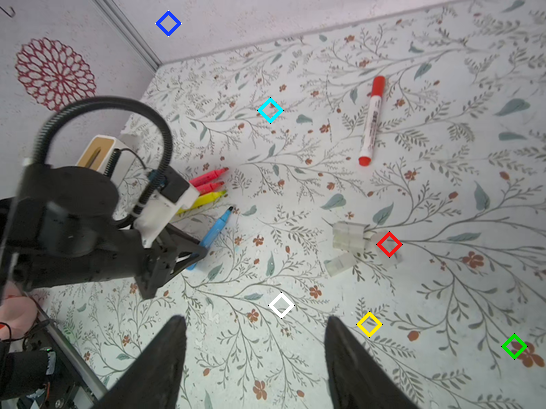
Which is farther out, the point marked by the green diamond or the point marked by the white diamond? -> the point marked by the white diamond
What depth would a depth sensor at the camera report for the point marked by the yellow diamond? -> 26.0 centimeters
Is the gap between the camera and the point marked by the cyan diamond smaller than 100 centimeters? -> yes
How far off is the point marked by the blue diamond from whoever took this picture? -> 61.7 centimeters
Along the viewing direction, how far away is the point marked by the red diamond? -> 28.2 centimeters
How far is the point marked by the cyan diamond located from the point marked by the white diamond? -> 32.6 centimeters
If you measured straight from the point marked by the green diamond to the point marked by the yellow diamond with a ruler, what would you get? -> 11.2 centimeters
